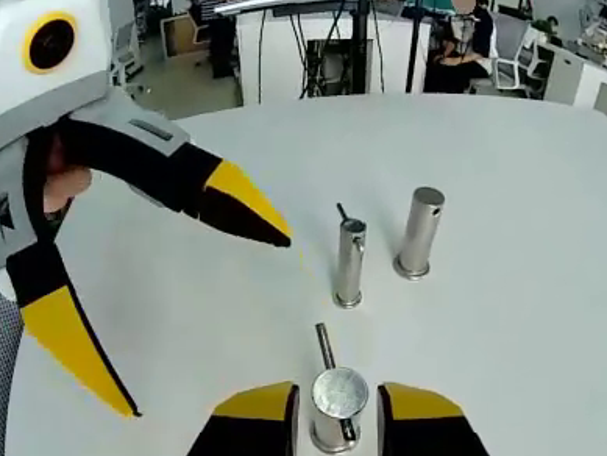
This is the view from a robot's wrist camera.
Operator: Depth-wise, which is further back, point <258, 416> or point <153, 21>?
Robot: point <153, 21>
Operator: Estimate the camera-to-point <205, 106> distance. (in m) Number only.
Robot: 2.61
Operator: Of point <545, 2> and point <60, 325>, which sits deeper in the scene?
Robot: point <545, 2>
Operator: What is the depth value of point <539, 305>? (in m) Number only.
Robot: 0.19
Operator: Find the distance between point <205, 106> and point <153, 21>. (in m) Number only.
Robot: 2.72
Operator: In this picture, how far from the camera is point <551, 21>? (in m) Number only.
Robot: 2.89
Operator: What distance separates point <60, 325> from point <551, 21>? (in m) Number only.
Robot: 5.32
